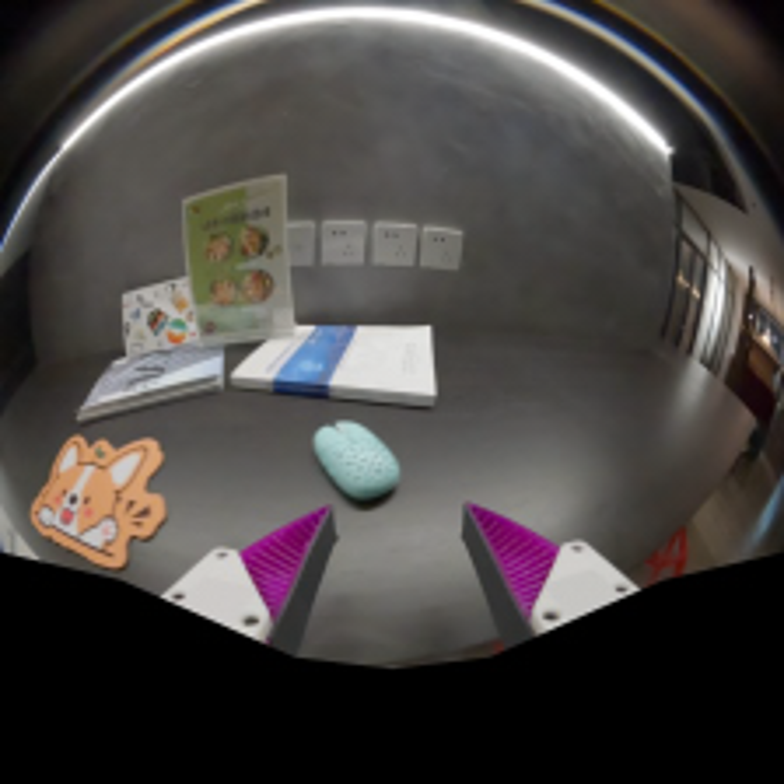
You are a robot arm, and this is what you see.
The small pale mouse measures 5.6 centimetres across.
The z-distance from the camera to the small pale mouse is 27.0 centimetres.
